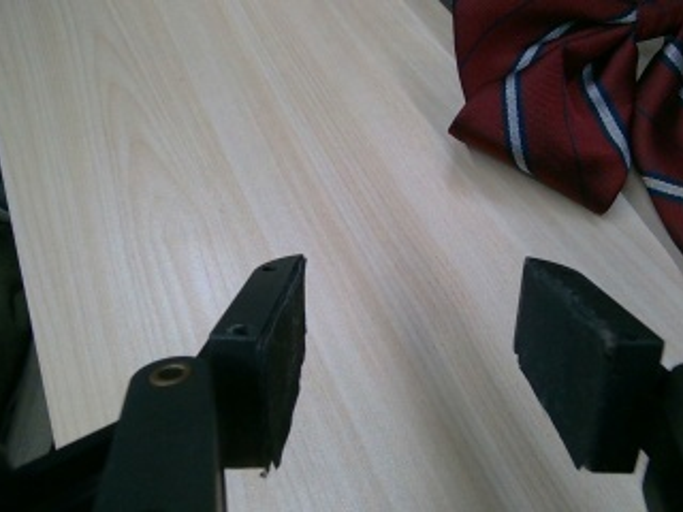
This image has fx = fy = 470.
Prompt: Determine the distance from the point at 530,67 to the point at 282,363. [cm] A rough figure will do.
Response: The distance is about 13 cm.

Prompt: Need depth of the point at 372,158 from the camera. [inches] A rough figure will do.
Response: The camera is 8 in from the point at 372,158.

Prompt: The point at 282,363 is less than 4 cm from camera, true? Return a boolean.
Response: False

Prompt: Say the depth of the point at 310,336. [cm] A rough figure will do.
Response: Its depth is about 17 cm.

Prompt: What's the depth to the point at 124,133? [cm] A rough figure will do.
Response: The depth is 23 cm.

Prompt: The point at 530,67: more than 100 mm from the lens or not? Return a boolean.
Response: True

